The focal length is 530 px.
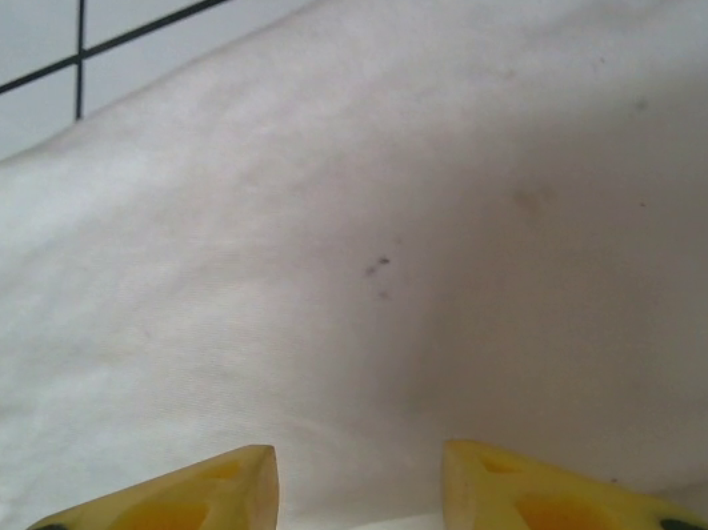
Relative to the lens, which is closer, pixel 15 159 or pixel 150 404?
pixel 150 404

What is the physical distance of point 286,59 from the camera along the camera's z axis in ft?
0.494

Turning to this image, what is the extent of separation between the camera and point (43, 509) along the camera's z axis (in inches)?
6.56

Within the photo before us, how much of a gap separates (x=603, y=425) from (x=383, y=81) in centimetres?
9.5

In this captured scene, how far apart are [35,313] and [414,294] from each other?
0.138 m

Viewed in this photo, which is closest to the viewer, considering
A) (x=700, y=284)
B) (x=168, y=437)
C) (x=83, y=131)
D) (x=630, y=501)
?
(x=630, y=501)

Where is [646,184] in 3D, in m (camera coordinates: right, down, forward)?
(0.059, -0.016, 0.108)

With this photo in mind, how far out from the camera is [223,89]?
0.522 feet

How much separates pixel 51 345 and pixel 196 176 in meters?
0.079

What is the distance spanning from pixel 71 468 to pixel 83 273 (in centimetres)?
6.3

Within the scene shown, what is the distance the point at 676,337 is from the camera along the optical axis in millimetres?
102

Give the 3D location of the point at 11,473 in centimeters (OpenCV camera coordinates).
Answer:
(-11.7, 7.1, 17.5)

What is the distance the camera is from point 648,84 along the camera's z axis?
0.110 metres

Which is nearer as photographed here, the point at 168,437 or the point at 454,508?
the point at 454,508

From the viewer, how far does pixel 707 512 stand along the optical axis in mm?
96

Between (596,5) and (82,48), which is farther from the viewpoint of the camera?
(82,48)

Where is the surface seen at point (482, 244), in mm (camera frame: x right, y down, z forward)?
(29, -5, 120)

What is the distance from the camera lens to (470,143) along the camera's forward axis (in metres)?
0.124

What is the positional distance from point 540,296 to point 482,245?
0.017 meters

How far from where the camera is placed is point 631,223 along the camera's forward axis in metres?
0.108

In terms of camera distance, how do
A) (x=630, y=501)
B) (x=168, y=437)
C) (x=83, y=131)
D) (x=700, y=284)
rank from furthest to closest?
(x=83, y=131)
(x=168, y=437)
(x=700, y=284)
(x=630, y=501)

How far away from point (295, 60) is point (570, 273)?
0.308ft

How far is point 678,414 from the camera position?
0.100m
